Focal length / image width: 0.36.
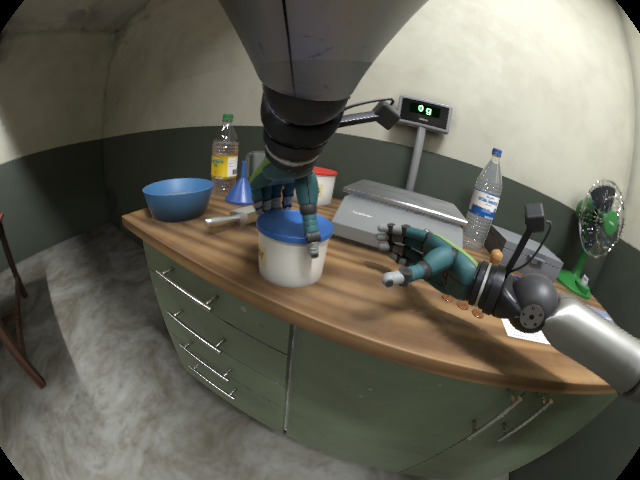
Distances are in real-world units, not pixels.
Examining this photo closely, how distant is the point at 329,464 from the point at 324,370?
2.218 ft

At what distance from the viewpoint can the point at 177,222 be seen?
477 mm

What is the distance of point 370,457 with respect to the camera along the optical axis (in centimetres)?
51.2

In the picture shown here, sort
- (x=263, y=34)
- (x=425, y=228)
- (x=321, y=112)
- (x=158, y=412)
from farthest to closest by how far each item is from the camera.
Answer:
1. (x=158, y=412)
2. (x=425, y=228)
3. (x=321, y=112)
4. (x=263, y=34)

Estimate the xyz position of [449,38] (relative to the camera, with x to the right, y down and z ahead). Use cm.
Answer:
(45.6, -70.9, 49.2)

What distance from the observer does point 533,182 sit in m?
0.55

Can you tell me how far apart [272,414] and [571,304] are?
2.515ft

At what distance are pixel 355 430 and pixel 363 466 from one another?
0.45 meters

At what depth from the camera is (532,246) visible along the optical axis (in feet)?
1.62

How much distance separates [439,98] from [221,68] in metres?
1.02

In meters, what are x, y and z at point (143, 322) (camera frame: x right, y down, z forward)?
(-1.099, 0.514, 1.069)

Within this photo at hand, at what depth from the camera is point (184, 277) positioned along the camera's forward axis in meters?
0.46

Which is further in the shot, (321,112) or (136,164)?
(136,164)

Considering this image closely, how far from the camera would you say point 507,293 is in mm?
189

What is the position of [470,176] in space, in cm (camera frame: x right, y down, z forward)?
(51.7, -21.8, 65.1)

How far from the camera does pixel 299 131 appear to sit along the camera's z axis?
0.593 ft

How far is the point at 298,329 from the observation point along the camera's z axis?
41.0 cm

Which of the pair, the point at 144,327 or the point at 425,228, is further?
the point at 144,327

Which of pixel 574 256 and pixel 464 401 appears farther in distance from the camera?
pixel 574 256

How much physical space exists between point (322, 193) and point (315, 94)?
0.64 metres

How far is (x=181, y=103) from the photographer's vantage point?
103.5 centimetres

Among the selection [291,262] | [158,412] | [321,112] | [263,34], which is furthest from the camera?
[158,412]

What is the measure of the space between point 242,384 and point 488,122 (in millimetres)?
1140
